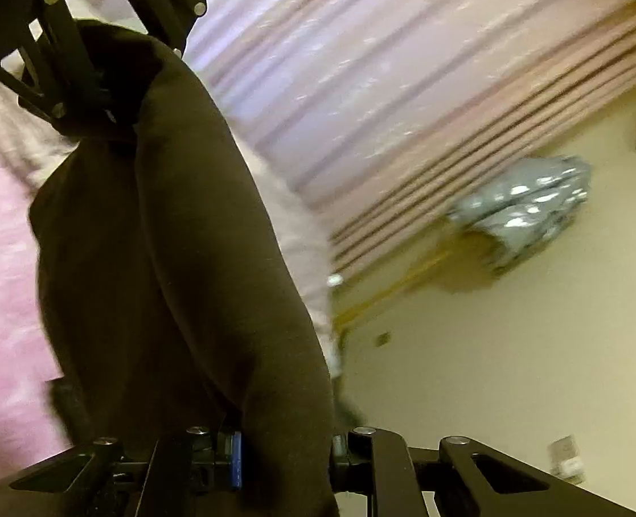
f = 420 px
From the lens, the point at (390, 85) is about 164.1 cm away.
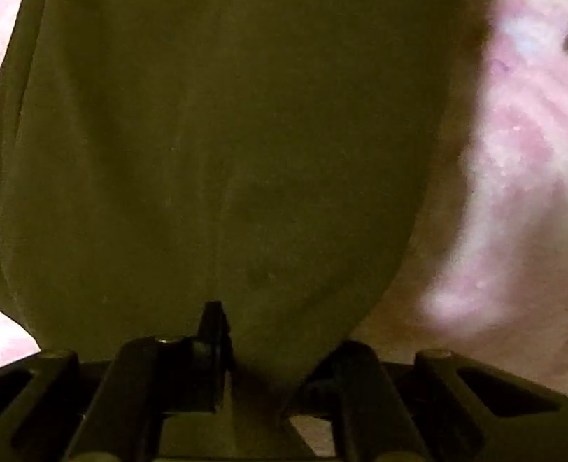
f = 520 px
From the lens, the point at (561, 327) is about 13.3 cm away.
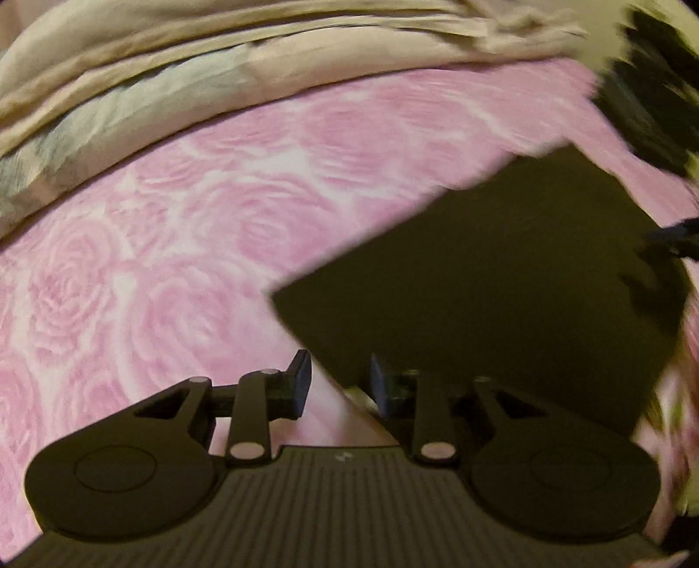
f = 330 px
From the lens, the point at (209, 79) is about 28.5 cm away.
